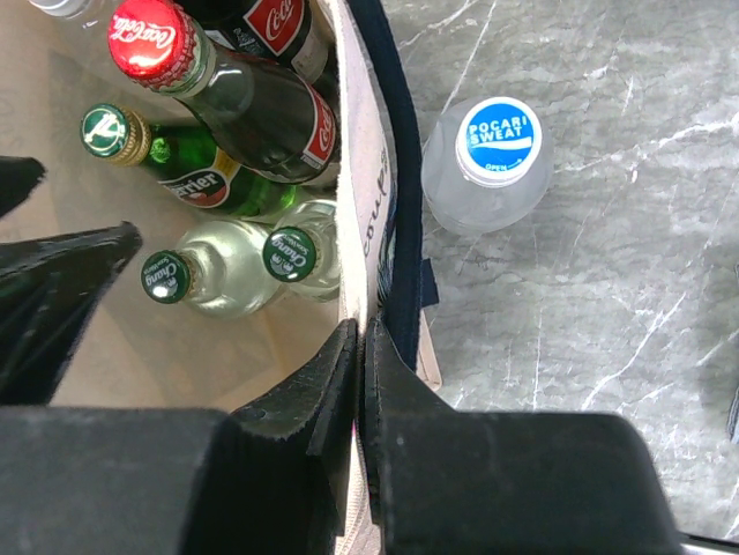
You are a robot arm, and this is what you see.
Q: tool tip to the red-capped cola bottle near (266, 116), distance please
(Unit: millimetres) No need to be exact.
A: 112 mm
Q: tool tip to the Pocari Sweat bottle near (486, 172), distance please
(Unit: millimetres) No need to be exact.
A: 73 mm
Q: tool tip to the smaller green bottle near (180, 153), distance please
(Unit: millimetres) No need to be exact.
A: 164 mm
